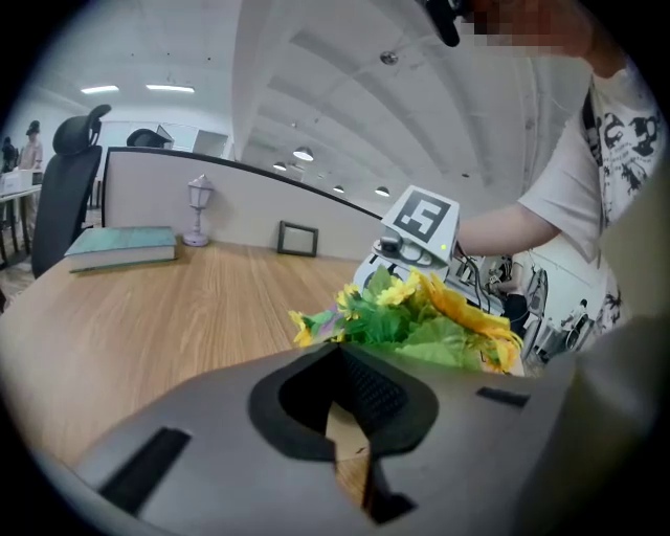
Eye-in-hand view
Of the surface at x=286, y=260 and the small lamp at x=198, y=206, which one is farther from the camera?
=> surface at x=286, y=260
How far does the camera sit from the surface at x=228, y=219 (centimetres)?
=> 42.8
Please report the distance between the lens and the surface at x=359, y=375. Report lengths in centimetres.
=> 7.8
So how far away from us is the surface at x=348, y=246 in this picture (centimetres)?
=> 73.4
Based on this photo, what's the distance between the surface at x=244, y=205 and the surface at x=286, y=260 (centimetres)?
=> 21.9
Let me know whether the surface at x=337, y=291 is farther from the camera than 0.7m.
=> no
